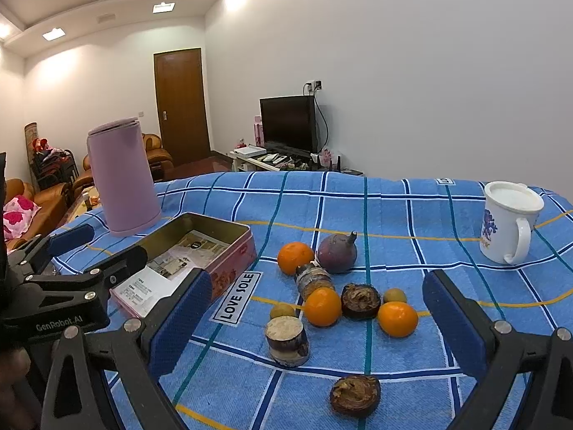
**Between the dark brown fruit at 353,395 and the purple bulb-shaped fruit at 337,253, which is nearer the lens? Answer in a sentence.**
From the camera's viewpoint, the closer of the purple bulb-shaped fruit at 337,253 and the dark brown fruit at 353,395 is the dark brown fruit.

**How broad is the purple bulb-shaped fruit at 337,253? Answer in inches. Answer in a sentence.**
The purple bulb-shaped fruit at 337,253 is approximately 1.9 inches in width.

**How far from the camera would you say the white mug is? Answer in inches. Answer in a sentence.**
Measured from the camera, the white mug is 10.0 inches away.

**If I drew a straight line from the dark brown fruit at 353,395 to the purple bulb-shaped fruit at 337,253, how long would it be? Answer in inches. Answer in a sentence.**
distance from the dark brown fruit at 353,395 to the purple bulb-shaped fruit at 337,253 is roughly 6.9 inches

